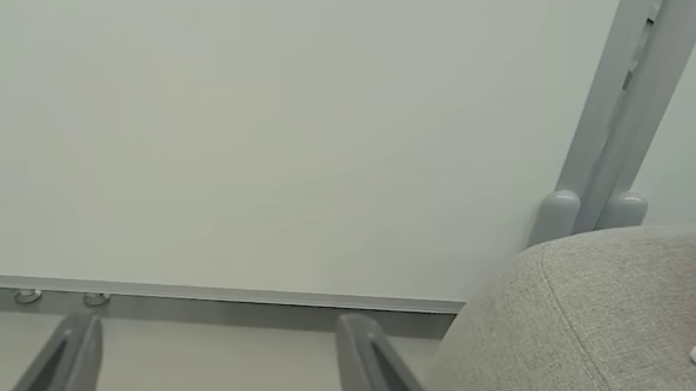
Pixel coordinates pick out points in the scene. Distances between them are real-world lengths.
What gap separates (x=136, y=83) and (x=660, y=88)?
517 mm

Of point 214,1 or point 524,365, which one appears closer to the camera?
point 524,365

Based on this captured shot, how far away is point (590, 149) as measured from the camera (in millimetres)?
697

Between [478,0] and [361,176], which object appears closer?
[478,0]

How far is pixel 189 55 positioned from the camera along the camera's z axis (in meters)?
0.61

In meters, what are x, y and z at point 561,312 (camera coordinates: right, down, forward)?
(0.120, 0.069, 0.372)

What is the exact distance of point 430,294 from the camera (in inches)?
30.25

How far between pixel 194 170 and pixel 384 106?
0.703ft

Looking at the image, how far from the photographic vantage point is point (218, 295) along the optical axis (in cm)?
74.8

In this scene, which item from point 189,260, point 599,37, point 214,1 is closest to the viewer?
point 214,1

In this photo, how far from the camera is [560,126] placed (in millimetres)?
682

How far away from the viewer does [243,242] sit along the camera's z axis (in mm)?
714

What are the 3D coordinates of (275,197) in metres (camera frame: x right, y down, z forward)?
(-0.083, 0.002, 0.689)

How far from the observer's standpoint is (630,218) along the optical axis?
727mm

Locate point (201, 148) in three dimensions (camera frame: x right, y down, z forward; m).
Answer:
(-0.160, -0.054, 0.652)

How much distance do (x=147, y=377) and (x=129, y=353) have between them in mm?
52

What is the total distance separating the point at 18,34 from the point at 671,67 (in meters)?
0.64

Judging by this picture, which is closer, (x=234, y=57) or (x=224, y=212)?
(x=234, y=57)

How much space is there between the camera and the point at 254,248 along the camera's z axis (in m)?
0.72

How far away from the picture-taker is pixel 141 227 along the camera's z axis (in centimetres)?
69.2

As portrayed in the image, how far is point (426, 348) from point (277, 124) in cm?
36.3

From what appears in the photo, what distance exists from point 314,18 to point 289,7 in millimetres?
27

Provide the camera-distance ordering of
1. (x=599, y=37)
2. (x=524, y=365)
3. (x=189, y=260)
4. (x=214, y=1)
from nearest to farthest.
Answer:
(x=524, y=365), (x=214, y=1), (x=599, y=37), (x=189, y=260)
